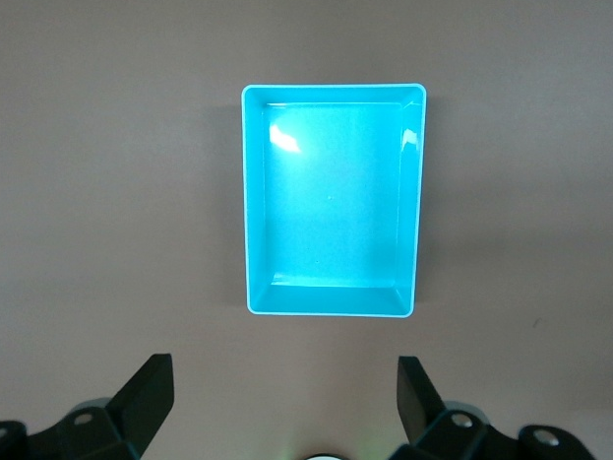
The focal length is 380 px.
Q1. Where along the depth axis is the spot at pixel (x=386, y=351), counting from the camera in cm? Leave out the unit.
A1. 67.1

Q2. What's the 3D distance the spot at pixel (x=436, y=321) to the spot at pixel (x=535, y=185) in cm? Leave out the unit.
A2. 27.5

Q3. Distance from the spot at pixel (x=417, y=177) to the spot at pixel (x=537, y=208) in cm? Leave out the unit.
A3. 24.2

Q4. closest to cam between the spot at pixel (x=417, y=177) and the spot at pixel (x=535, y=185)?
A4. spot at pixel (x=417, y=177)

